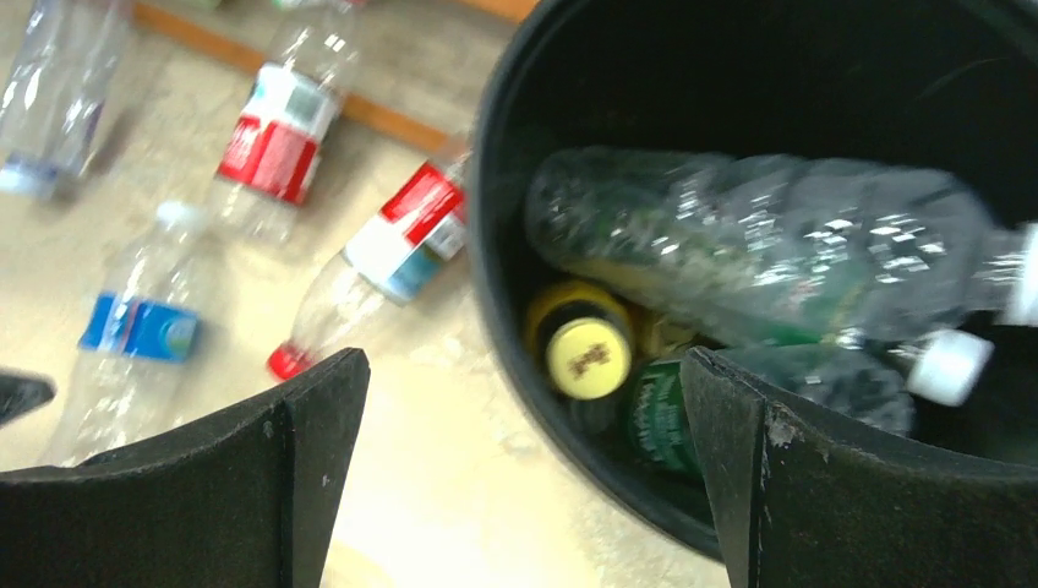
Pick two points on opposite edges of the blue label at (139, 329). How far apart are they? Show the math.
Real span ~ 3.8 cm
Opposite edges: (134, 355), (146, 300)
Span in the image = sqrt((146 - 134)**2 + (355 - 300)**2) = 56 px
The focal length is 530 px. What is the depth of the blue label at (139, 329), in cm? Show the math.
Distance = focal length * real span / span in the image = 530 * 3.8 / 56 = 36.0 cm
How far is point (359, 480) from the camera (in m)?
0.397
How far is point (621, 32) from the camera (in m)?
0.225
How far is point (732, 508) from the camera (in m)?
0.113
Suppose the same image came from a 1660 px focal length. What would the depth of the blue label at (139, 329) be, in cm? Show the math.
Distance = focal length * real span / span in the image = 1660 * 3.8 / 56 = 112.6 cm
